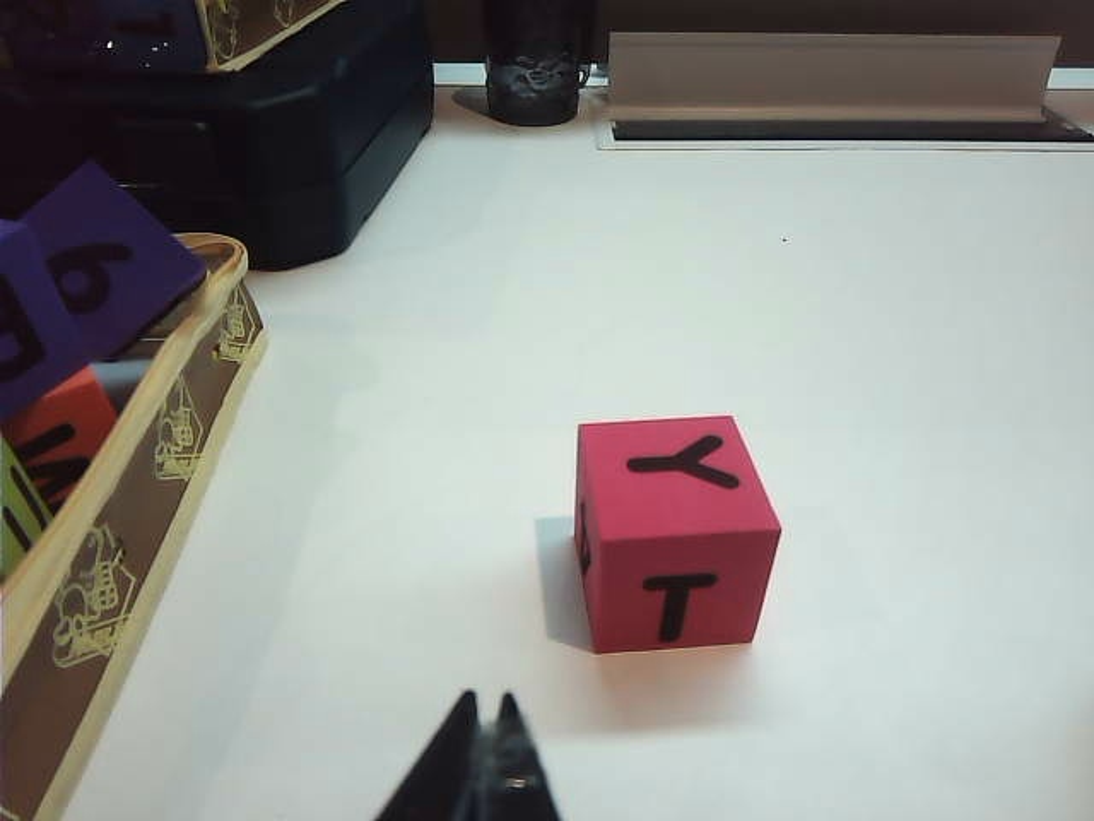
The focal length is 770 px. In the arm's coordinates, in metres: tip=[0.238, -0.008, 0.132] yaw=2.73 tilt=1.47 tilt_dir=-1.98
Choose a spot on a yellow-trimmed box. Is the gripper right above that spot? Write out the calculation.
Yellow-trimmed box: at (120, 532)
Going straight down, the gripper lands: below the image
Error right in the image: about -0.128 m
Error up in the image: about 0.118 m
Image right, in the arm's axes = (cos(yaw), sin(yaw)) = (cos(2.73), sin(2.73)) = (-0.916, 0.400)
Image up, in the arm's axes = (-sin(yaw), cos(yaw)) = (-0.400, -0.916)
Move = error right * image right + error up * image up = -0.128 * (-0.916, 0.400) + 0.118 * (-0.400, -0.916) = (0.070, -0.159) m
New position = tip + move = (0.238, -0.008) + (0.070, -0.159) = (0.308, -0.167) m
Length of the move = sqrt(0.070^2 + (-0.159)^2) = 0.174 m
Lined up (within 0.02 m)? 0.174 >= 0.02, so no
